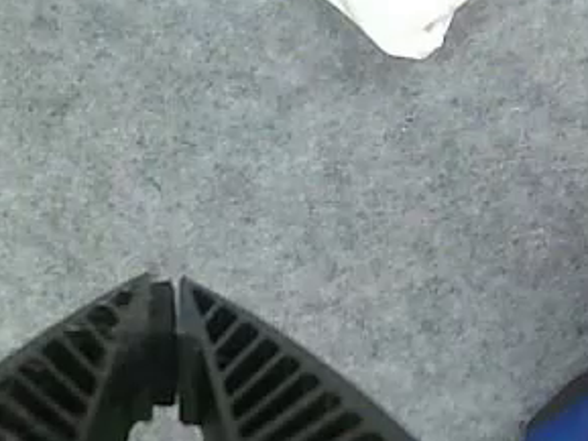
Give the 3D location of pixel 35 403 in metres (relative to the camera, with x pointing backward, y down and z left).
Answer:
(-0.104, 0.021, 0.029)

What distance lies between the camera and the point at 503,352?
10.40 inches

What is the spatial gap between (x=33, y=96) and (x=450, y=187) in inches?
4.29

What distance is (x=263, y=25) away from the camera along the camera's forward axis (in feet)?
0.730

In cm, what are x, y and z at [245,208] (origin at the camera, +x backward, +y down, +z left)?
(-24.0, -0.3, 1.3)

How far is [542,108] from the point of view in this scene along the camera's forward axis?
0.238 metres

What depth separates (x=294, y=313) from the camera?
9.97 inches

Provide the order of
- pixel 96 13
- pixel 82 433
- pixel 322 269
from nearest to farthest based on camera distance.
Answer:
pixel 82 433 < pixel 96 13 < pixel 322 269

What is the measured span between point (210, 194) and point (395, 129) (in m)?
0.050

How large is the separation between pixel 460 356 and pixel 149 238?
0.306 ft

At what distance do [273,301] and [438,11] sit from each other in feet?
0.290

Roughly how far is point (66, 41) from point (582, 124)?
0.432 feet

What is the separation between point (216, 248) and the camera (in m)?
0.244

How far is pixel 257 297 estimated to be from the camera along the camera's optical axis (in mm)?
250

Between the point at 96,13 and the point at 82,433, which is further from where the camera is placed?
the point at 96,13

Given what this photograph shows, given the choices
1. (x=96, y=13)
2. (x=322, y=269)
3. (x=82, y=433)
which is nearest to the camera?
(x=82, y=433)

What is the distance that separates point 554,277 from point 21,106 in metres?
0.148

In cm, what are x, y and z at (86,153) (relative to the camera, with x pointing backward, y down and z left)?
(-23.1, -1.7, 5.3)

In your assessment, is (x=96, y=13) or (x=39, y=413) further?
(x=96, y=13)

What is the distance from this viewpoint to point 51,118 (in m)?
0.226

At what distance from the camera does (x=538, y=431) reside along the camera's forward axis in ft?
0.790

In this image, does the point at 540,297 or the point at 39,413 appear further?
the point at 540,297

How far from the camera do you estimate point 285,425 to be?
104 mm
